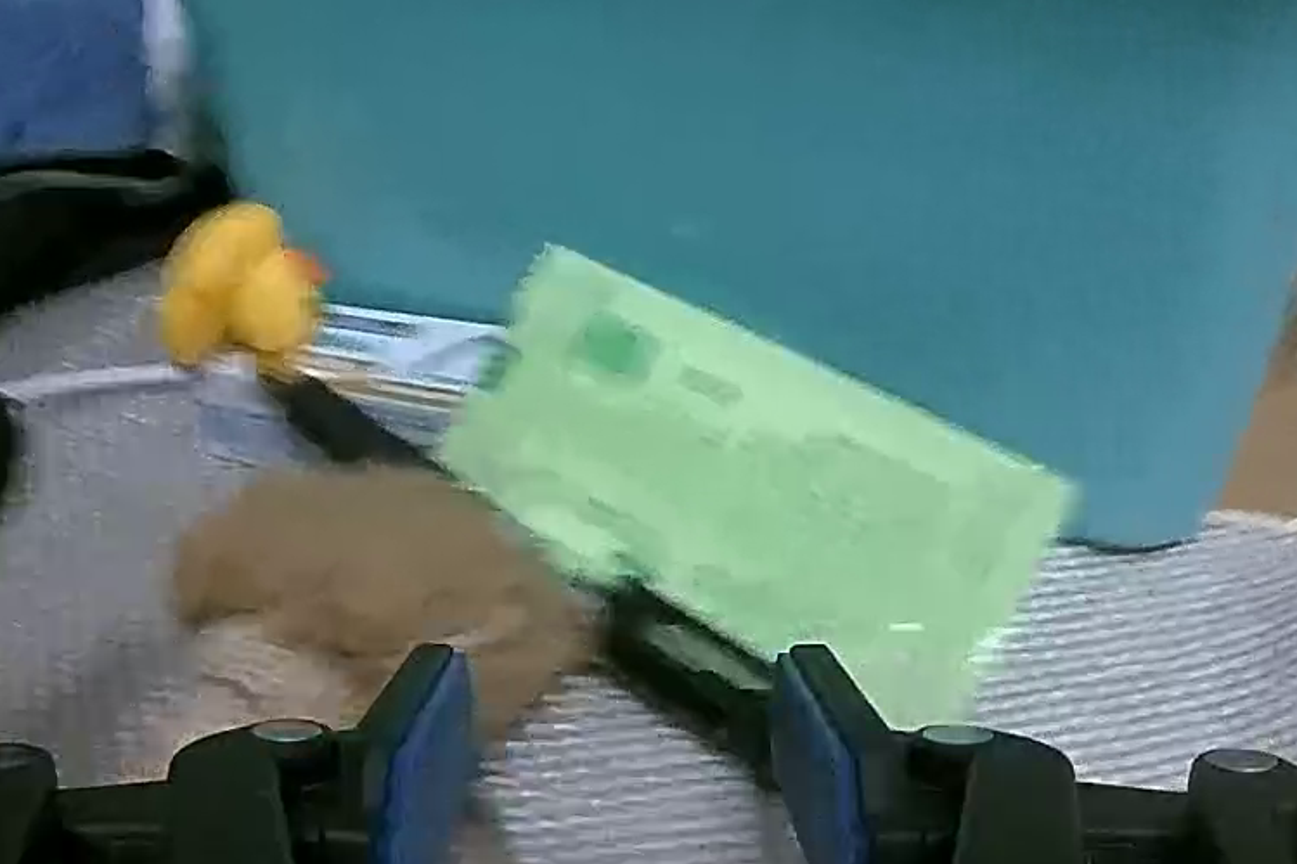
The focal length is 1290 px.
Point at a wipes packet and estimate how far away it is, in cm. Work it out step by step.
Pixel: (757, 504)
Edge pixels: (691, 618), (811, 359)
Span in pixels = sqrt((811 - 691)^2 + (618 - 359)^2) = 285 px
Physical span: about 4.7 cm
Depth = focal length * physical span / span in pixels = 1290 * 4.7 / 285 = 21.3 cm
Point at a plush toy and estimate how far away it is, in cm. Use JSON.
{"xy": [359, 573], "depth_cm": 18.7}
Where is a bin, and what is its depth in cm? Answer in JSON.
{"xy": [757, 54], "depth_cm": 19.8}
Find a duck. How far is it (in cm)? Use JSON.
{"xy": [246, 288], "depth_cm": 24.7}
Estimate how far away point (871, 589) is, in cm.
19.8
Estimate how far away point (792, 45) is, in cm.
19.4
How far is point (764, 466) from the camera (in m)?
0.209
